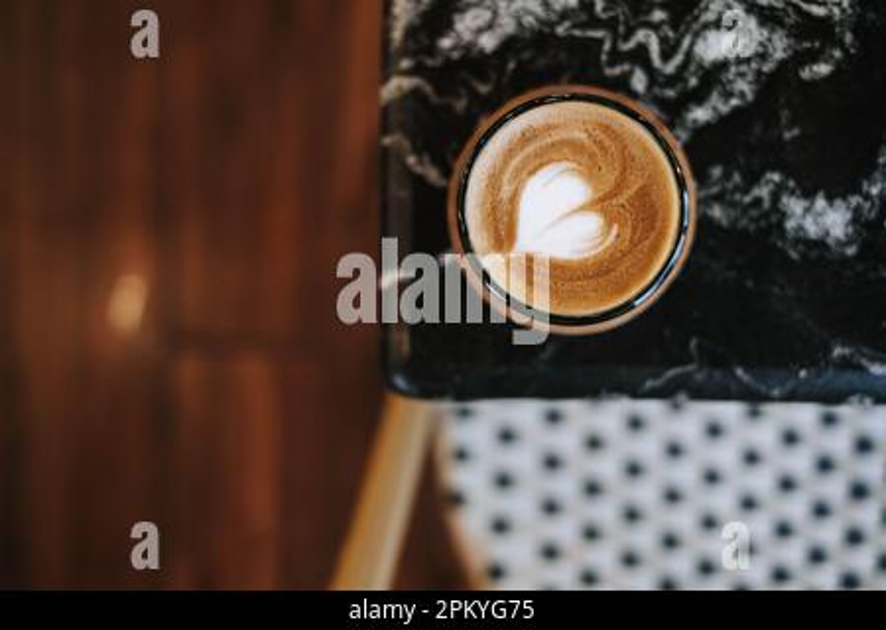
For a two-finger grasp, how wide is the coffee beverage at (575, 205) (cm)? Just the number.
8.0
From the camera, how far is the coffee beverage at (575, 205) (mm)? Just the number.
429
